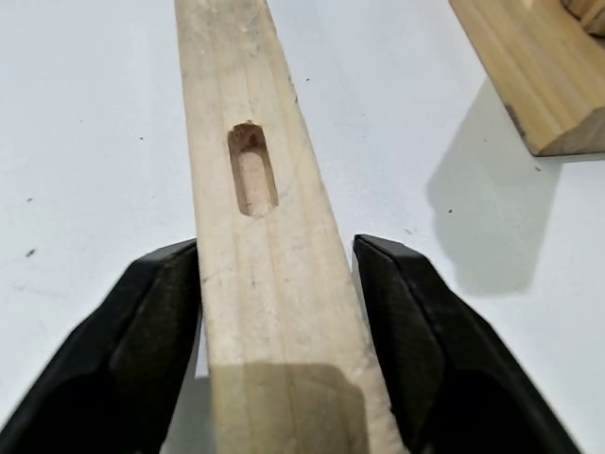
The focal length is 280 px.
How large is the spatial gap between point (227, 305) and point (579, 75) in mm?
154

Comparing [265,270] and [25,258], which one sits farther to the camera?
[25,258]

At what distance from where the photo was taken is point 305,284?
70 millimetres

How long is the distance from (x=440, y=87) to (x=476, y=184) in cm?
5.4

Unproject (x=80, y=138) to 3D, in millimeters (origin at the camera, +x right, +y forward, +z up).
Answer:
(-89, 117, 41)

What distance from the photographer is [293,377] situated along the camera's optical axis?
6.1 cm

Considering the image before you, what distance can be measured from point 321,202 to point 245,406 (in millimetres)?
52

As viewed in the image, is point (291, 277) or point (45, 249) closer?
point (291, 277)

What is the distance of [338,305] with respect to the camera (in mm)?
68

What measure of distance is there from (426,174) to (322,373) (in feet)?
0.30

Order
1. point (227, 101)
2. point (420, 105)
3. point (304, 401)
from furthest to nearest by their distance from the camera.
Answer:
point (420, 105), point (227, 101), point (304, 401)

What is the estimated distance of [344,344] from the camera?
64mm

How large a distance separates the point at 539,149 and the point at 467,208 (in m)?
0.04

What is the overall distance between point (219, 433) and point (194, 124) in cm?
8.4

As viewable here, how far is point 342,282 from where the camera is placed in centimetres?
7.0

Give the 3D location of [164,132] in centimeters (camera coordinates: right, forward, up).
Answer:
(-5.6, 12.0, 4.4)

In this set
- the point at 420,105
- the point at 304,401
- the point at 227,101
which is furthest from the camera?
the point at 420,105

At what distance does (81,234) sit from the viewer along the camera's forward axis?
0.10m

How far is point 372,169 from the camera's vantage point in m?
0.12

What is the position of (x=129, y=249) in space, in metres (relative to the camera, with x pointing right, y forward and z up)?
(-0.059, 0.100, -0.004)

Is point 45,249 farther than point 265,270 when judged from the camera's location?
Yes

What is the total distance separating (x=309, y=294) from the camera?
0.226ft

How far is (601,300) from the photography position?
9.8 cm
